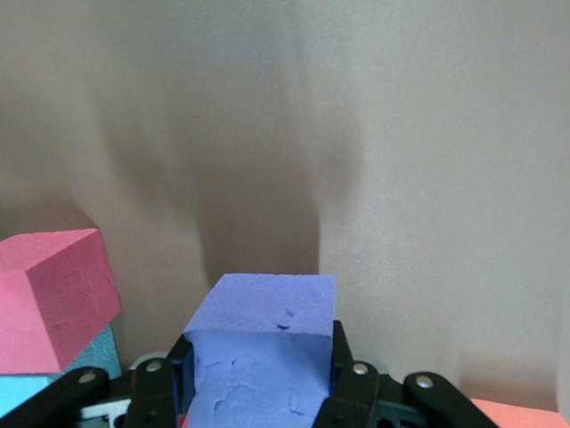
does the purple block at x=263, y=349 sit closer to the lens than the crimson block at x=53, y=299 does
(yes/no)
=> yes
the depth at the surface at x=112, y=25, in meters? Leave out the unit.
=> 0.183
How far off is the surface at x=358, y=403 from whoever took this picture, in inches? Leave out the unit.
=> 3.6
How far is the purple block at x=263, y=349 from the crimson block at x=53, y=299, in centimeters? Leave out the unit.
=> 12.4
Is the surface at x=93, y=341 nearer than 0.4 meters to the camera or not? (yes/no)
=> yes
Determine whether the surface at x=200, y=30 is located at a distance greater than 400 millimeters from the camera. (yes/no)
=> no
